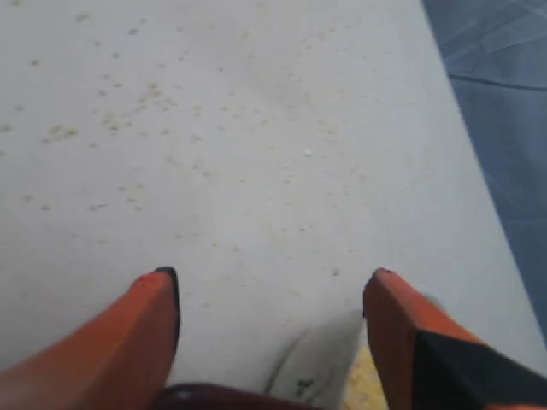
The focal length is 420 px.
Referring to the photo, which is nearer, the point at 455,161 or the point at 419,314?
the point at 419,314

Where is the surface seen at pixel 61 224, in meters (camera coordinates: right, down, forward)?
(-0.062, 0.011, 0.125)

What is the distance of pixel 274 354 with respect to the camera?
18.5 centimetres

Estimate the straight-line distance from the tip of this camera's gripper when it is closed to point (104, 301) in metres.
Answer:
0.056

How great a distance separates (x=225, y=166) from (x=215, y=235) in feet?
0.093

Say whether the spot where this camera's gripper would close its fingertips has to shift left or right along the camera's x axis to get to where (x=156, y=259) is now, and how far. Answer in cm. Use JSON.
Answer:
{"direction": "left", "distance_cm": 4.2}

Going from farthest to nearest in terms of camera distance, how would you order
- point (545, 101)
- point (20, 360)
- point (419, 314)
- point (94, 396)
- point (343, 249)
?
point (545, 101) → point (343, 249) → point (20, 360) → point (419, 314) → point (94, 396)

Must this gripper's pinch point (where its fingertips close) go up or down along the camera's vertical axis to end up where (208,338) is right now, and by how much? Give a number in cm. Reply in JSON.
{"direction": "down", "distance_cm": 2.6}

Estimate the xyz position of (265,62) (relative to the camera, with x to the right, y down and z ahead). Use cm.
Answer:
(-0.3, -5.7, 19.6)

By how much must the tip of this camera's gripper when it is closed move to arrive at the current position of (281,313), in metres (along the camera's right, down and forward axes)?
(0.003, 0.026, 0.071)

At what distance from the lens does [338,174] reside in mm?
233

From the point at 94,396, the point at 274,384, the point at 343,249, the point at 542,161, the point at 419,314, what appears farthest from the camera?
the point at 542,161

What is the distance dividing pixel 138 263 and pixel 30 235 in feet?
0.113

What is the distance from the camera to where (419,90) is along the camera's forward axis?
1.054ft

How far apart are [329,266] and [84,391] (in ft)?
0.549

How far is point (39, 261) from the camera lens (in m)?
0.120

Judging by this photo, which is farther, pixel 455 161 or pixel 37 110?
pixel 455 161

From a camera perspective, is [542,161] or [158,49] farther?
[542,161]

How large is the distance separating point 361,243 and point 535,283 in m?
0.510

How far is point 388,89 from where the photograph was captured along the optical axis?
28.5cm

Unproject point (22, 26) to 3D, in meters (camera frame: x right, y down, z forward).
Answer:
(-0.071, -0.046, 0.122)

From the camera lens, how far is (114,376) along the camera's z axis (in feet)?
0.244

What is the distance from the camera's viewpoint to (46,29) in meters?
0.126

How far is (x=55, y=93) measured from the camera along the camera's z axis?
0.416 feet

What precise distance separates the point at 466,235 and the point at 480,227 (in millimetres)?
38

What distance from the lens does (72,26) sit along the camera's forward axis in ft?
0.433
